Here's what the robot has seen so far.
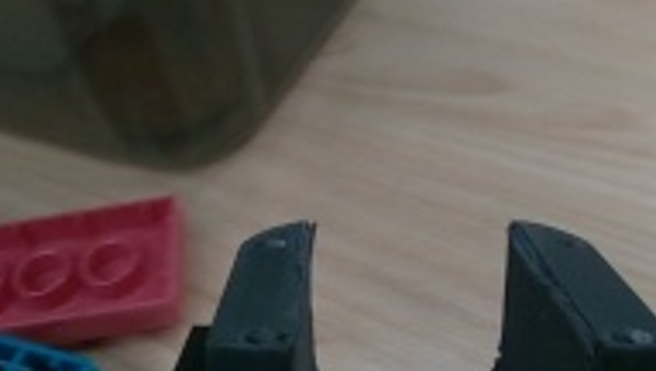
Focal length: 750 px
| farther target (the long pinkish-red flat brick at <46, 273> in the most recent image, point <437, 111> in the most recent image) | Point <437, 111> in the most recent image |
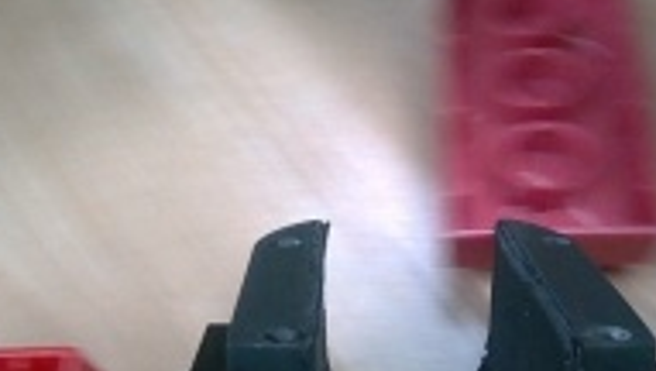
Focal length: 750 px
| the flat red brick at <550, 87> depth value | 5 in |
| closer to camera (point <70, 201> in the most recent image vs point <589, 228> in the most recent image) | Point <589, 228> in the most recent image |
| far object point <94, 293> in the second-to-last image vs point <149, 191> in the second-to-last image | Point <149, 191> in the second-to-last image |
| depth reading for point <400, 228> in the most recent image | 5 in |
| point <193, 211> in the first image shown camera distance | 8 in |
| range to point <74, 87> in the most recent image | 6 in |
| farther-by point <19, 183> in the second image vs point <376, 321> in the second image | 1 in |
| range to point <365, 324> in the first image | 6 in |
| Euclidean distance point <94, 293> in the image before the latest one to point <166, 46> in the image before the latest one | 2 in |
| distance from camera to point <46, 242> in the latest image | 5 in |
